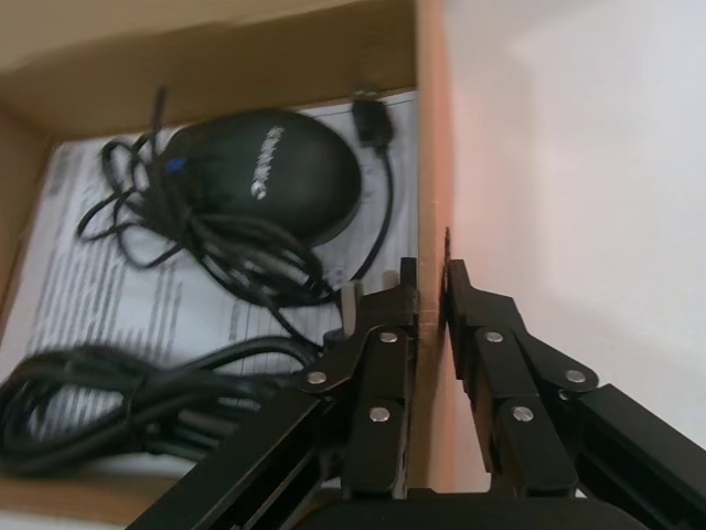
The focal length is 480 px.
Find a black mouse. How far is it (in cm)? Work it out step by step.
Location: (265, 165)
Opposite edges: (249, 214), (280, 109)
Size in pixels = sqrt((280 - 249)^2 + (214 - 109)^2) = 109 px
Actual size: about 4.5 cm
Distance from the camera = focal length * actual size / size in pixels = 480 * 4.5 / 109 = 19.8 cm
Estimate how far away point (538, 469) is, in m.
0.07
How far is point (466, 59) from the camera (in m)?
0.21
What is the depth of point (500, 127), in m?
0.20
